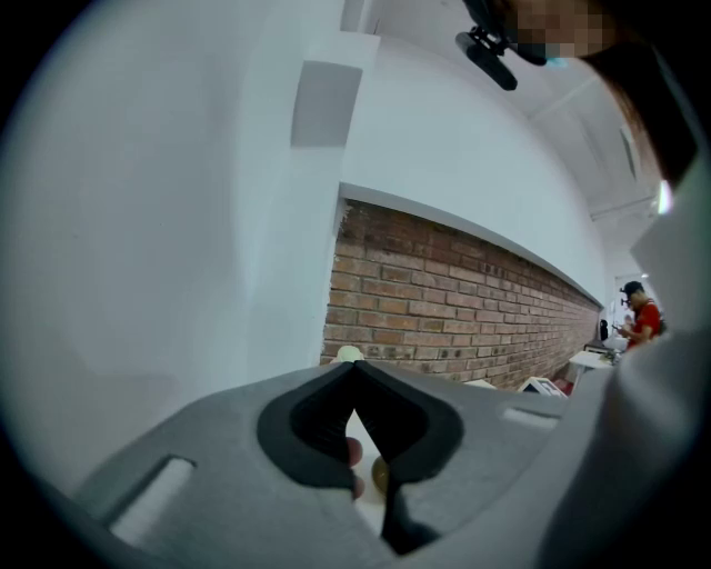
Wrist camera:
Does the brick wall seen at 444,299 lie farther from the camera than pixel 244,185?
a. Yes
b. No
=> a. Yes
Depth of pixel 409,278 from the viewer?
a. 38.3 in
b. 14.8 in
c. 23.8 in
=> c. 23.8 in
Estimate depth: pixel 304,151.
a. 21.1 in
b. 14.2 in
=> b. 14.2 in
